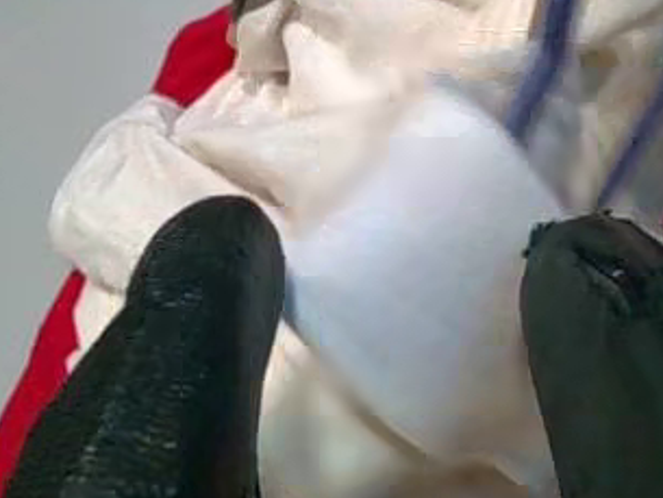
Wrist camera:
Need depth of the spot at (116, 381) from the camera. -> ~67mm
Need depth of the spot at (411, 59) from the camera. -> ~307mm
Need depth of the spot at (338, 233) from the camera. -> ~99mm
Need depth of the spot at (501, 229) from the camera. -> ~97mm
